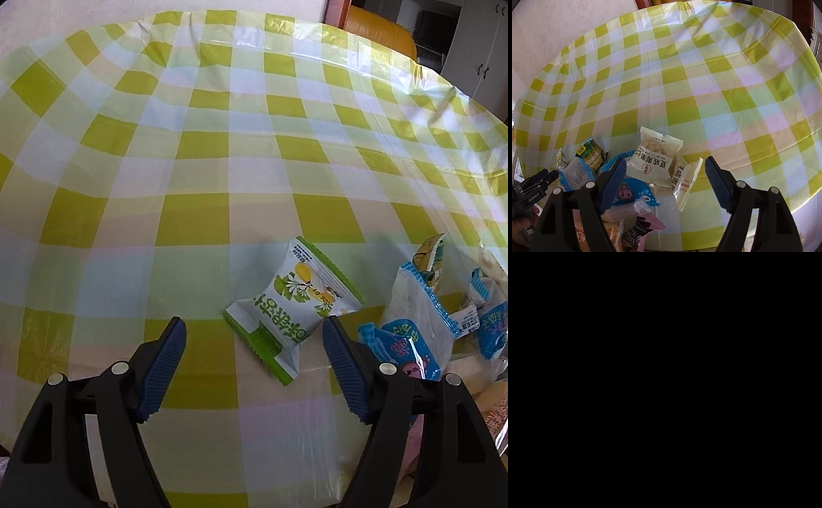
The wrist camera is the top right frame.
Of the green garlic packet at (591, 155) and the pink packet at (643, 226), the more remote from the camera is the green garlic packet.
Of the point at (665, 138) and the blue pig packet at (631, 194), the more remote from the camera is the point at (665, 138).
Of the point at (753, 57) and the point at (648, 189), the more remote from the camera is the point at (753, 57).
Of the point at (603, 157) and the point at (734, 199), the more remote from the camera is the point at (603, 157).
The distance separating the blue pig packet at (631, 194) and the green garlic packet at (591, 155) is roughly 10.5 centimeters.
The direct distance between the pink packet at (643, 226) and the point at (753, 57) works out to 38.9 centimeters.
